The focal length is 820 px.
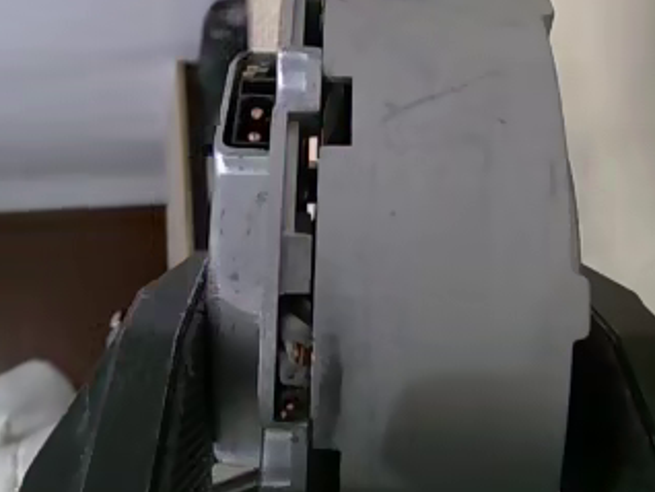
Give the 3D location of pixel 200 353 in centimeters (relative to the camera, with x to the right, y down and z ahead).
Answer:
(-1.2, 1.0, 8.0)

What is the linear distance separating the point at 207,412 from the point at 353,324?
2.0 cm

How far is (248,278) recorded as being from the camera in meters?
0.081

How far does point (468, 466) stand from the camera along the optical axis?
0.076 m

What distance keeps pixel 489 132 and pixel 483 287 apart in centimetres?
1.5

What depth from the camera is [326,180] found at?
7.5 centimetres

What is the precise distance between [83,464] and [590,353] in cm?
4.8

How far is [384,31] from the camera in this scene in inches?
3.34

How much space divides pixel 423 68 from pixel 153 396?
4.1cm

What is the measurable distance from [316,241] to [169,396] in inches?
0.73

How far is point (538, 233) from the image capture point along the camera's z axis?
0.076 metres

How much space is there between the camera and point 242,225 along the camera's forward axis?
8.1 centimetres

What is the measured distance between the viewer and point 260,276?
3.16 inches

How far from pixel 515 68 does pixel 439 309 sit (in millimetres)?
27

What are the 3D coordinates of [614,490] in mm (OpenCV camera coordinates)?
(25, 21, 75)

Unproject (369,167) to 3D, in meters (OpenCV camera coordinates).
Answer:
(0.004, -0.007, 0.076)

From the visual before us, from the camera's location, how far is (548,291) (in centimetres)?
7.5

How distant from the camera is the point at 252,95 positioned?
0.303 feet
